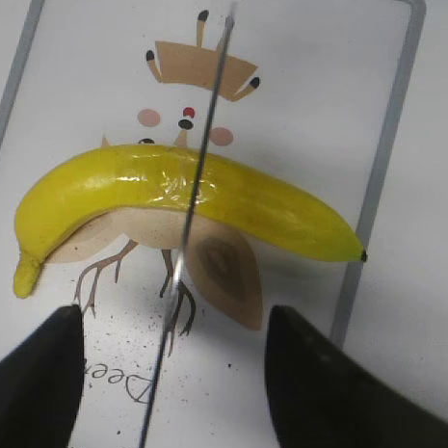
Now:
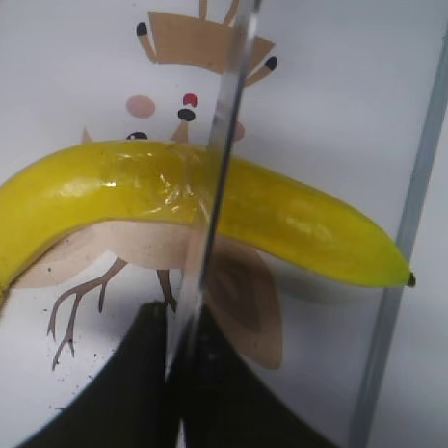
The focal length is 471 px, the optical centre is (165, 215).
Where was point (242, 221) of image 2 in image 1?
[226, 207]
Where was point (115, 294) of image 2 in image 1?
[127, 268]
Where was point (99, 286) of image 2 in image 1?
[115, 262]
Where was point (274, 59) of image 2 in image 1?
[257, 79]
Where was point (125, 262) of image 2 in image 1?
[136, 243]
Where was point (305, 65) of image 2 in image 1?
[283, 83]
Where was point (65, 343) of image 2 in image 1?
[88, 307]
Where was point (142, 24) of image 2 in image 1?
[150, 51]
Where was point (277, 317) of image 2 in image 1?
[259, 288]
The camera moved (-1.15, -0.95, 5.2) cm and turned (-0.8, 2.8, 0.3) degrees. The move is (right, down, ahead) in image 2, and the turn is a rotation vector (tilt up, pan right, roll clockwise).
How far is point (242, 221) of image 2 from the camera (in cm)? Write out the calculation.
Match in image 1: (226, 207)
Lens distortion: small
Corrected for the turn = (226, 207) rotated by (0.8, -2.8, -0.3) degrees = (203, 200)
Parallax in x = 203 - 242 = -39 px
Pixels from centre = 203 - 165 = 38 px
Depth = (focal length * move right - pixels from centre * move ahead) / parallax = (471 * (-1.15) - 38 * 5.2) / (-39) = (-541.65 - 197.6) / (-39) = -739.25 / (-39) = 19.0 cm
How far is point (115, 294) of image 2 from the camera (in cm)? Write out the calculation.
Match in image 1: (127, 268)
Lens distortion: small
Corrected for the turn = (127, 268) rotated by (0.8, -2.8, -0.3) degrees = (104, 262)
Parallax in y = 262 - 294 = -32 px
Pixels from centre = 262 - 215 = 47 px
Depth = (focal length * move down - pixels from centre * move ahead) / parallax = (471 * (-0.95) - 47 * 5.2) / (-32) = (-447.45 - 244.4) / (-32) = -691.85 / (-32) = 21.6 cm
